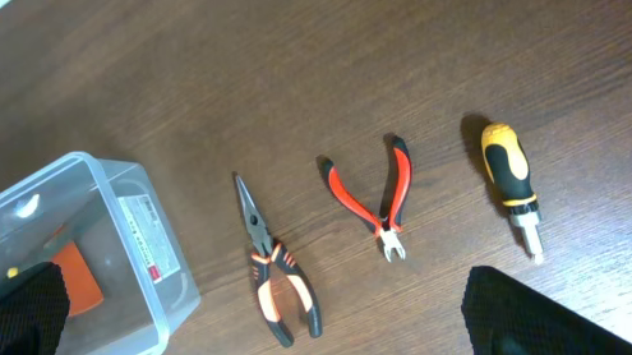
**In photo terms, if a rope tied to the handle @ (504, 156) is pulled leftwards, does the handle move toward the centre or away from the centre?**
toward the centre

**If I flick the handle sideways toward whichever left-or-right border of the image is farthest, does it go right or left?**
left

